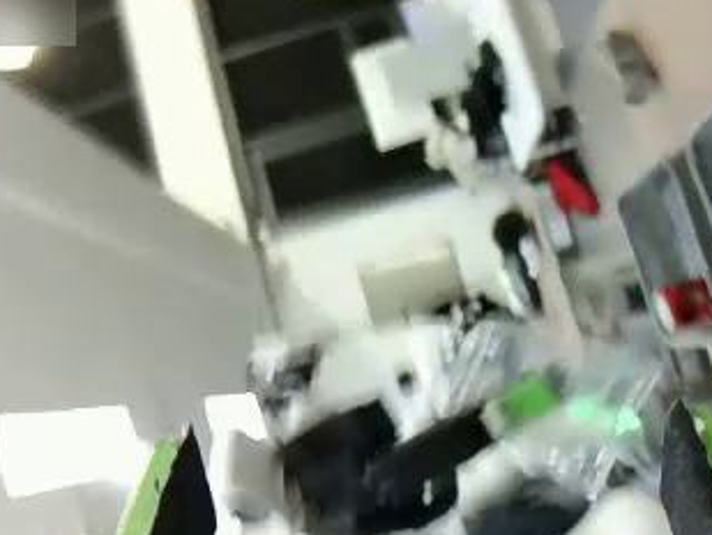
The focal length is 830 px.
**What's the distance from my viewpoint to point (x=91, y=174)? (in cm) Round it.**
385 centimetres

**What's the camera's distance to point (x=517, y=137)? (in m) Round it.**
2.40 metres

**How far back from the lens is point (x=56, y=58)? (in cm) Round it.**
628 centimetres

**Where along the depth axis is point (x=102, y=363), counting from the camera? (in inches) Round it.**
133 inches

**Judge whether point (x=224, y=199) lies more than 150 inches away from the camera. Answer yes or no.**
yes

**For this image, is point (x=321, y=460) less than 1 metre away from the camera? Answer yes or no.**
yes

